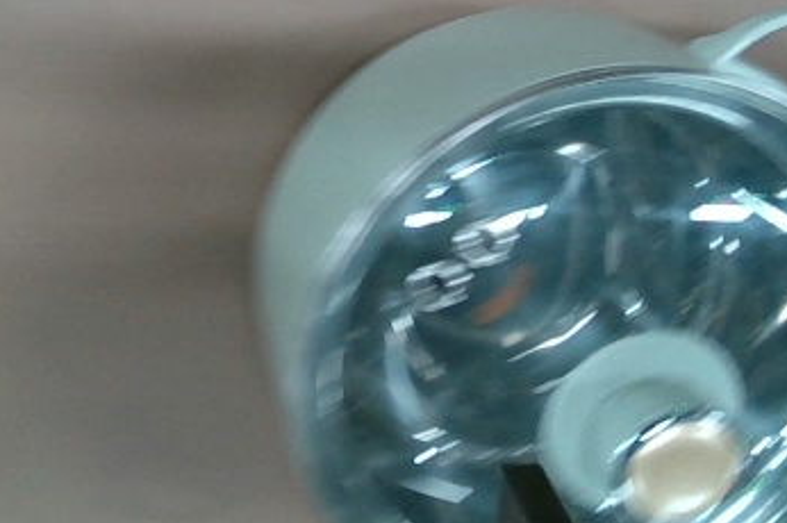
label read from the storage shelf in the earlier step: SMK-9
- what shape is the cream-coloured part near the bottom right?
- round
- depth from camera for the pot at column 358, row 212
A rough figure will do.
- 30cm
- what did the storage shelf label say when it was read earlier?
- the shelf label said SMK-9.
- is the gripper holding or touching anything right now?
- i can't see it clearly holding anything, there's just a dark tip at the bottom edge and i can't tell if it's touching something.
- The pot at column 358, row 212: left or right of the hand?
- right
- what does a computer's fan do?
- it moves air through the computer to keep the parts from getting too hot.
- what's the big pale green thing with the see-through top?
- looks like a pot with a clear lid
